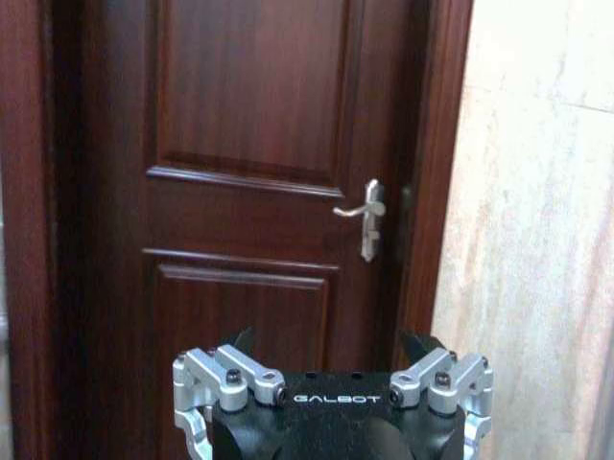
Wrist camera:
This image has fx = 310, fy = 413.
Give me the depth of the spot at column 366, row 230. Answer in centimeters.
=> roughly 80.8 cm
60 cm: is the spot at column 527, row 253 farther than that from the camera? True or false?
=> true
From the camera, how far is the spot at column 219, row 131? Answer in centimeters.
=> roughly 75.7 cm
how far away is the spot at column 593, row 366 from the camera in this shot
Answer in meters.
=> roughly 0.832 m
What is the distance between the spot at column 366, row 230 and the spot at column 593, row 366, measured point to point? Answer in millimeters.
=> roughly 666 mm
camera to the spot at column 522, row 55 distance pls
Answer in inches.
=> roughly 27.9 in
